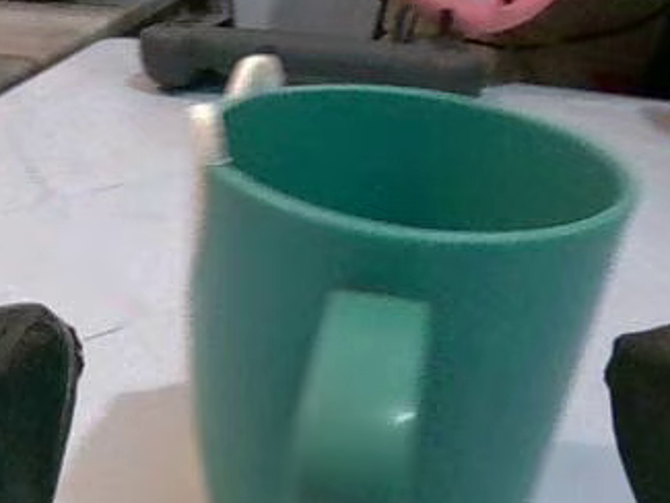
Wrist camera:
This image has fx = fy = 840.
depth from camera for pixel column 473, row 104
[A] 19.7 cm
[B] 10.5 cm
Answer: A
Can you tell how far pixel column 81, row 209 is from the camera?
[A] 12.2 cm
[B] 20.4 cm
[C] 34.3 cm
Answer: C
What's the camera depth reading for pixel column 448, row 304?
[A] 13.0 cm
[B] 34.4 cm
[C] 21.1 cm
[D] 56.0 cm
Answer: A
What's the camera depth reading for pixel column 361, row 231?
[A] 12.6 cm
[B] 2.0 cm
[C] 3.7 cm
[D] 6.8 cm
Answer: A
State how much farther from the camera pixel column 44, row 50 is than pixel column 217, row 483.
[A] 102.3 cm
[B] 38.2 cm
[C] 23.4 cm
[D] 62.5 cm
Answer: B
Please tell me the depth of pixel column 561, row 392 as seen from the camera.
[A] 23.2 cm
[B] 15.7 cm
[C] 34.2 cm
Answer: B
